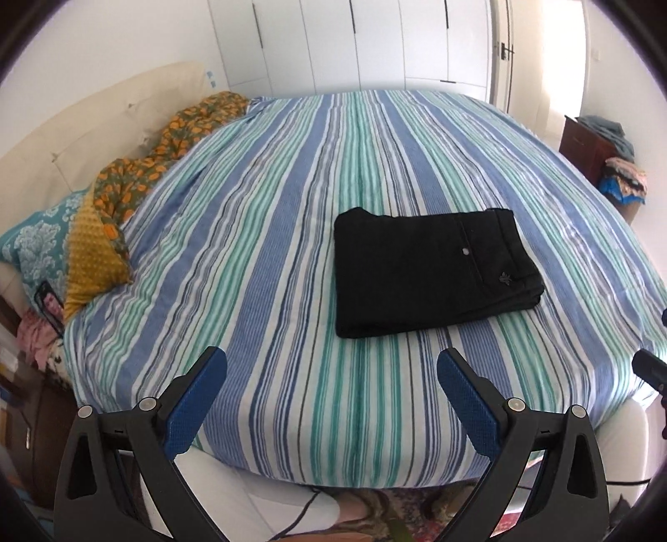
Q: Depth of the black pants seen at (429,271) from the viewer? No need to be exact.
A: 34 centimetres
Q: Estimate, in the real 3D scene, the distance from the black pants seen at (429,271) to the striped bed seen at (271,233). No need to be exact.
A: 31 centimetres
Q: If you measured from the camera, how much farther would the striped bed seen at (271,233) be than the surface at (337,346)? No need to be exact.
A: 18 centimetres
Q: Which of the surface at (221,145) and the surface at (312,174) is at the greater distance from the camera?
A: the surface at (221,145)
